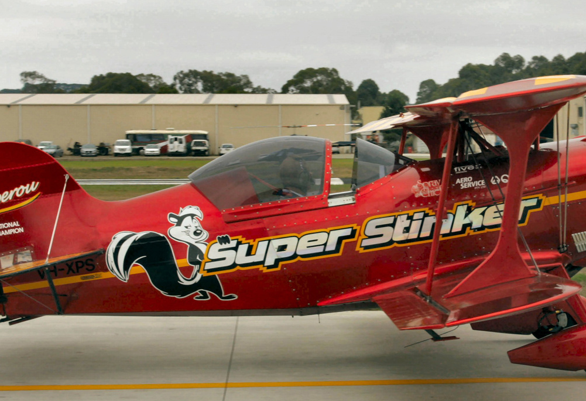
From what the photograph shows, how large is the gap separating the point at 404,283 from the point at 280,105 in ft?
128

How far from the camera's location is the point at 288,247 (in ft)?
20.0

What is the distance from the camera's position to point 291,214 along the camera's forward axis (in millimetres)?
6131

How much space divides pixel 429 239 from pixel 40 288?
369cm

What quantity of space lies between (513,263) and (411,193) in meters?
1.14

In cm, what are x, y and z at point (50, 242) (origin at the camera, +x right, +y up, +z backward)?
(-229, -40, -636)

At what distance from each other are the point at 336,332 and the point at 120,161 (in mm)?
35803

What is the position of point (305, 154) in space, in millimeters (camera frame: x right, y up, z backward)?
(127, 442, -6300)

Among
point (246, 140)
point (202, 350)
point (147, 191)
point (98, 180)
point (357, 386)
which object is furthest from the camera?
point (246, 140)

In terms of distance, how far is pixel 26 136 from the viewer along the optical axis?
160 ft

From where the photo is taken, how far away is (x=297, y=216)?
612cm

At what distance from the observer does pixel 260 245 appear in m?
6.10

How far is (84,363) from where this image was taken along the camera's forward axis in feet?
22.5

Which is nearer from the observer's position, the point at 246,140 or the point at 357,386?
the point at 357,386

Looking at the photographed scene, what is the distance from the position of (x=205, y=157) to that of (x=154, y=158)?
3625mm

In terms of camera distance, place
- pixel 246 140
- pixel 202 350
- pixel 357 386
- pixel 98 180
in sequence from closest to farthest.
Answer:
pixel 357 386 → pixel 202 350 → pixel 98 180 → pixel 246 140

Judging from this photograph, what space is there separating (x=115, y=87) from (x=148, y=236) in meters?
68.3

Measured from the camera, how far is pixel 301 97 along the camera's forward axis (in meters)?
44.9

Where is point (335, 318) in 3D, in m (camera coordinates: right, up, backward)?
(0.56, -1.55, -8.52)

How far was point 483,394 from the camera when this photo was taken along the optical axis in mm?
5717

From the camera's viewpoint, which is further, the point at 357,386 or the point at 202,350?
the point at 202,350

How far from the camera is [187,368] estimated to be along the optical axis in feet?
21.8

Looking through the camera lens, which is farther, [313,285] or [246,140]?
[246,140]
